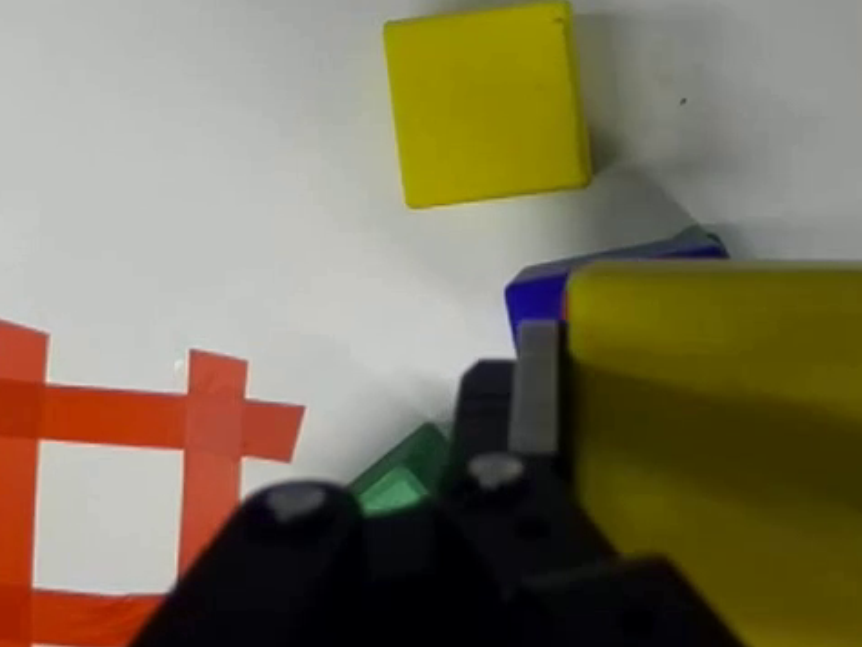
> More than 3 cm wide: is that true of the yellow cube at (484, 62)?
yes
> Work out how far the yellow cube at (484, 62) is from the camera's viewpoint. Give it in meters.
0.321 m
